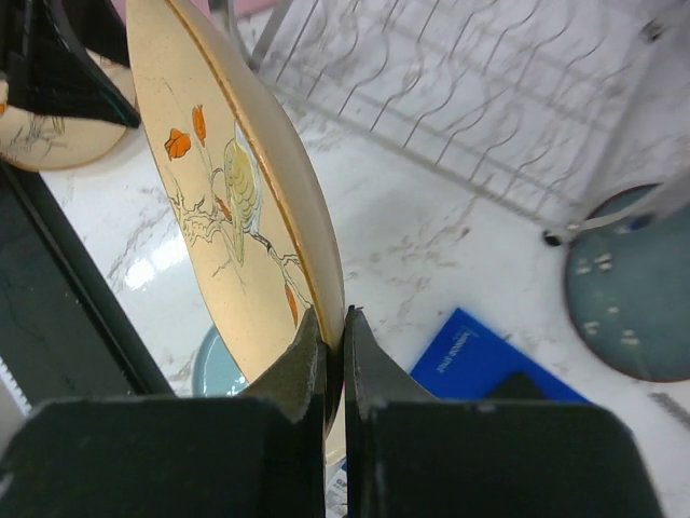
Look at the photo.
Q1. depth of the spot at pixel (458, 147)
(A) 25.0 centimetres
(B) 92.5 centimetres
(C) 48.1 centimetres
(D) 177.6 centimetres
A1. (C)

Q2. Could you estimate how far the spot at pixel (410, 172) is from the camera?
(A) 30.0 centimetres
(B) 48.3 centimetres
A2. (B)

Q3. Given the spot at pixel (651, 288) and the spot at pixel (287, 330), return the one closer to the camera.
(A) the spot at pixel (287, 330)
(B) the spot at pixel (651, 288)
A3. (A)

Q4. Along the viewing direction, how far away is the spot at pixel (155, 378)?
(A) 196.0 centimetres
(B) 98.5 centimetres
(C) 24.9 centimetres
(D) 49.5 centimetres
A4. (D)

Q5. Guess how far the spot at pixel (128, 475) is from the lens.
(A) 1.5 centimetres
(B) 3.1 centimetres
A5. (B)

